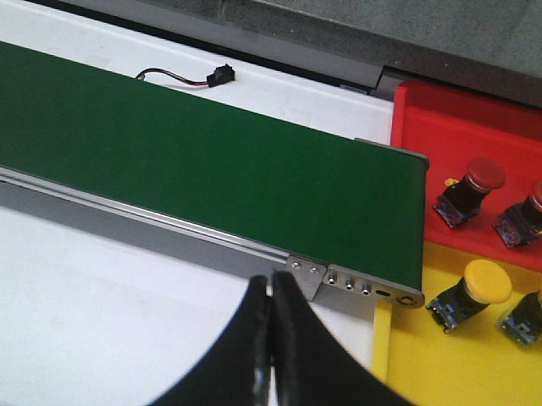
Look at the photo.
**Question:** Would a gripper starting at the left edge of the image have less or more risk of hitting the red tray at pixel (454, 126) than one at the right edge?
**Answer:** Less

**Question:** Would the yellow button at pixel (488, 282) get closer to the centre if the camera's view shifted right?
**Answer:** Yes

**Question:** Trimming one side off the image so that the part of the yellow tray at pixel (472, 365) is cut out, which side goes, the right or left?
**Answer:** Right

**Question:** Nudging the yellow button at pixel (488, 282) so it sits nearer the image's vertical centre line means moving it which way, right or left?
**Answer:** Left

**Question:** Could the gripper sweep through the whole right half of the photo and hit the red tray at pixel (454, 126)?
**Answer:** Yes

